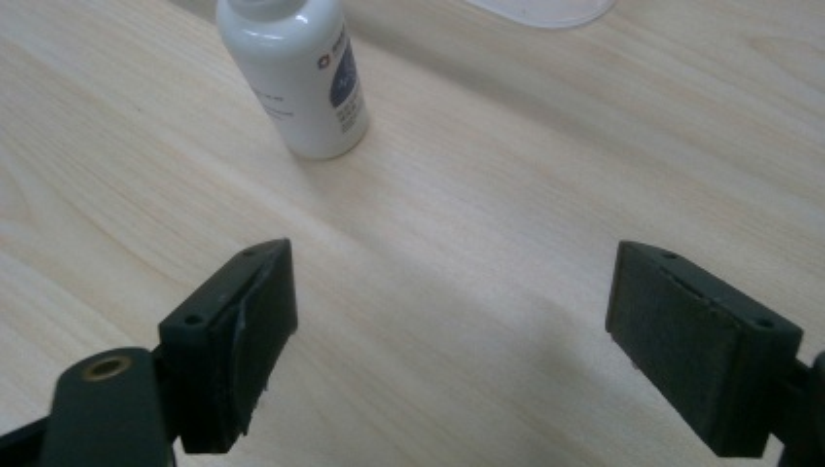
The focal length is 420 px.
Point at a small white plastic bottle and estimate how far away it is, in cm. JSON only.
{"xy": [285, 35], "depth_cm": 9.7}
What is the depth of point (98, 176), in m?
0.14
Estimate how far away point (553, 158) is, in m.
0.14
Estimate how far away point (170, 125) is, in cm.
15.0
